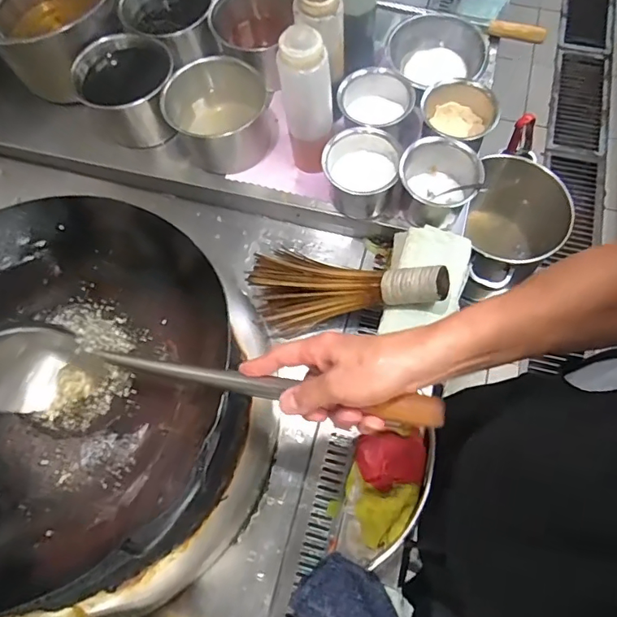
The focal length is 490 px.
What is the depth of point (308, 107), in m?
0.666
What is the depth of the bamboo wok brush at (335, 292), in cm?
70.1
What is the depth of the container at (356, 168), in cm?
73.0
